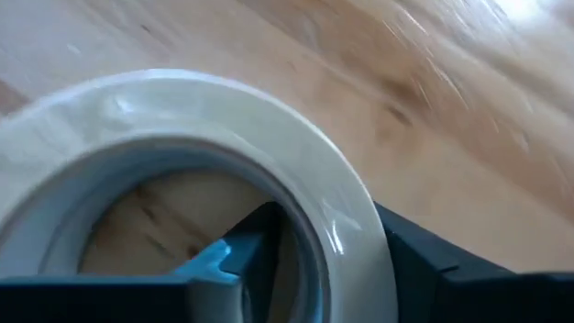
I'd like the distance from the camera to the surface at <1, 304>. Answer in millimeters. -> It's roughly 36 millimeters from the lens.
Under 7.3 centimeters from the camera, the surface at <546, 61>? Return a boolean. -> false
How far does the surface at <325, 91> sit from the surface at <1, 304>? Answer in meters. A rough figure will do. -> My estimate is 0.11 meters.
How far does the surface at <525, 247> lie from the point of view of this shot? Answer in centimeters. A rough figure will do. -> It's 12 centimeters away.
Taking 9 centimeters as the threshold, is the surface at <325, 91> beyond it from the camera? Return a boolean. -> true
